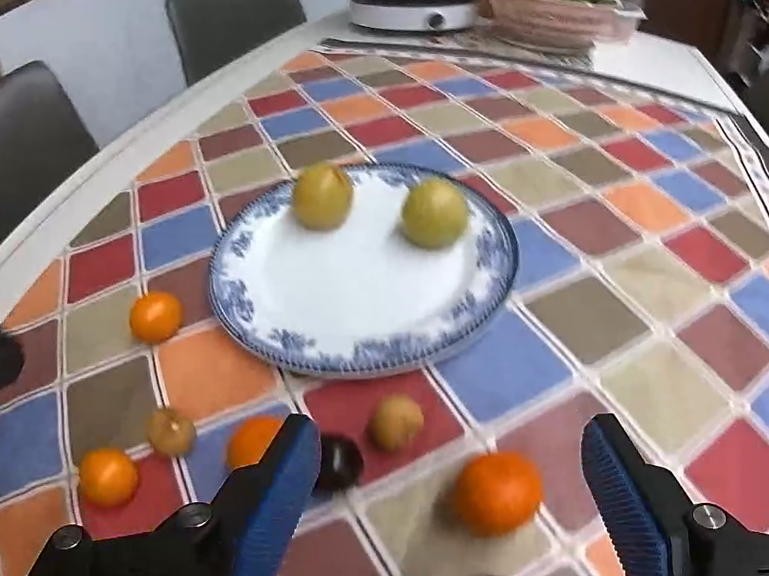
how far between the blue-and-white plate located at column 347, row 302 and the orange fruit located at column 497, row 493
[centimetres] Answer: Roughly 16.3 centimetres in a straight line.
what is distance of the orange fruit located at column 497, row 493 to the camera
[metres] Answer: Estimated at 0.189 metres.
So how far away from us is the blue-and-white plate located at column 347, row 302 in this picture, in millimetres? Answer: Depth: 302 millimetres.
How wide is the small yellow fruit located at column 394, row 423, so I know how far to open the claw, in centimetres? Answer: It's about 2.3 centimetres across.
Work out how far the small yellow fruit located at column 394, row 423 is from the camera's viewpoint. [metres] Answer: It's about 0.223 metres away.
